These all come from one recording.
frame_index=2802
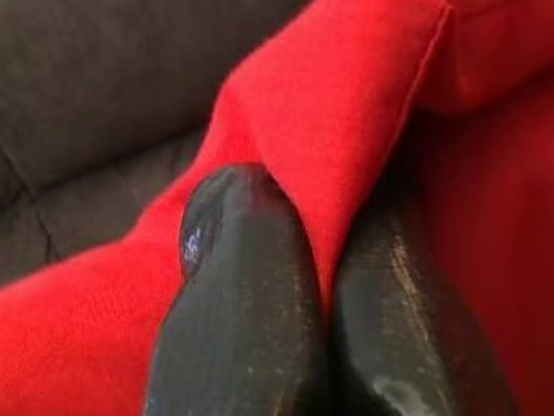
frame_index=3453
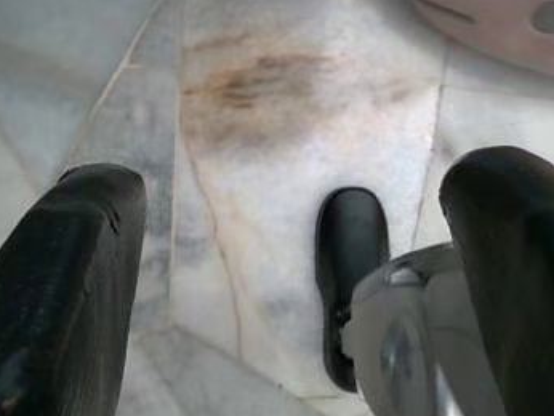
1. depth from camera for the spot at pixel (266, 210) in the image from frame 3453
64 centimetres
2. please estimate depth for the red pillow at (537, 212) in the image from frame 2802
10 centimetres
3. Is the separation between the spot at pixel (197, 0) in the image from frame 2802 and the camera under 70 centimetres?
Yes
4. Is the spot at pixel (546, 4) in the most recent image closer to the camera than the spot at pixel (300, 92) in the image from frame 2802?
No
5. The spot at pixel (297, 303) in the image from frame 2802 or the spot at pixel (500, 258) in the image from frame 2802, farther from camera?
The spot at pixel (500, 258) in the image from frame 2802
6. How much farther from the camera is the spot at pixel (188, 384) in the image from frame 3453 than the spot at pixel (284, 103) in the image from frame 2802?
57 centimetres
